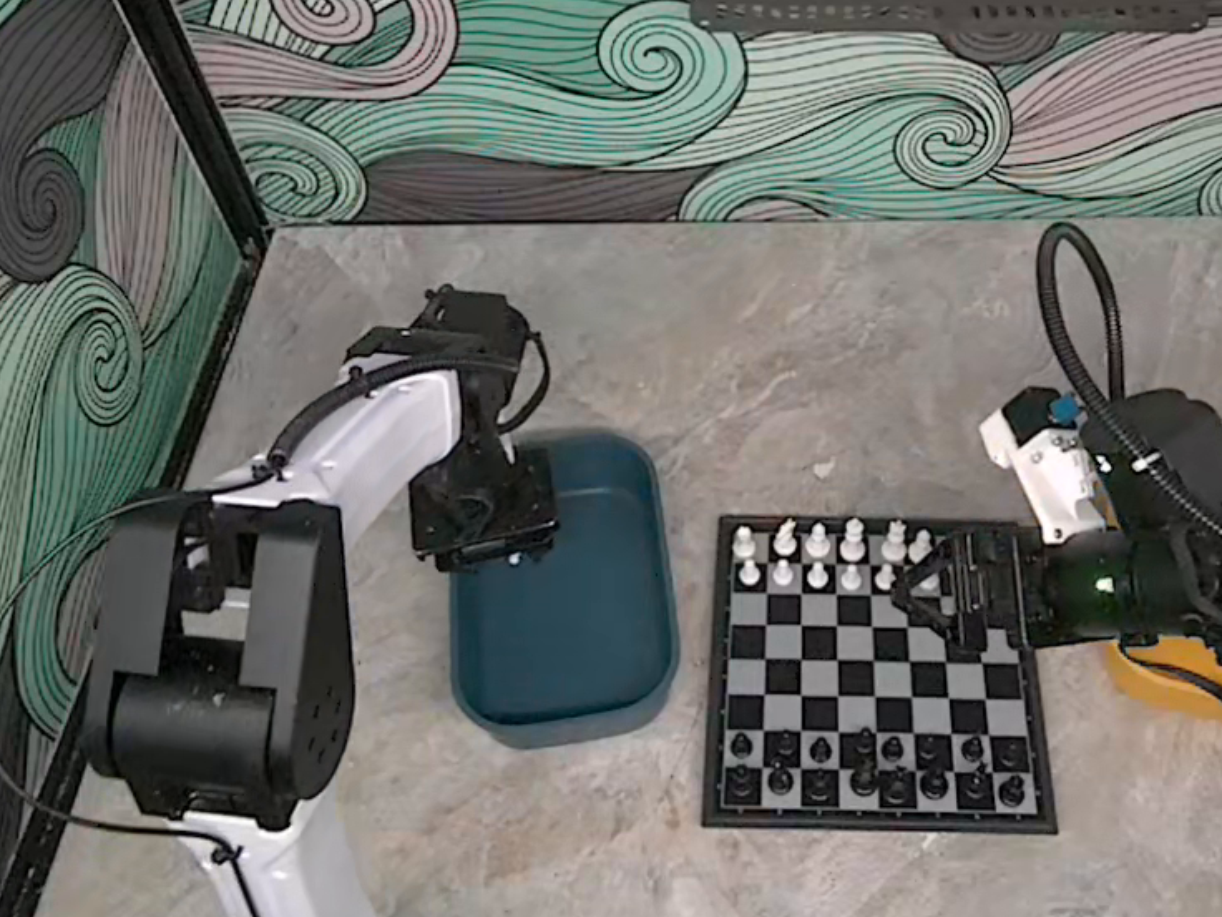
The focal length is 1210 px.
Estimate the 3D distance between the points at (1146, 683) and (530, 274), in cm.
69.3
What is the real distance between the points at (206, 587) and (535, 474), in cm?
34.5
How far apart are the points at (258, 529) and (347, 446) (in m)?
0.070
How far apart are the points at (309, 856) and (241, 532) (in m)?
0.163
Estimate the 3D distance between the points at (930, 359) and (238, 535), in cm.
72.3
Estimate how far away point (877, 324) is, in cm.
117.3
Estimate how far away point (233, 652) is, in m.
0.520
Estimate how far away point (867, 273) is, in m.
1.218
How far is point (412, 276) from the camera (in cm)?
121.8
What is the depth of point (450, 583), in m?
0.913
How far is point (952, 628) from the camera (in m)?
0.675
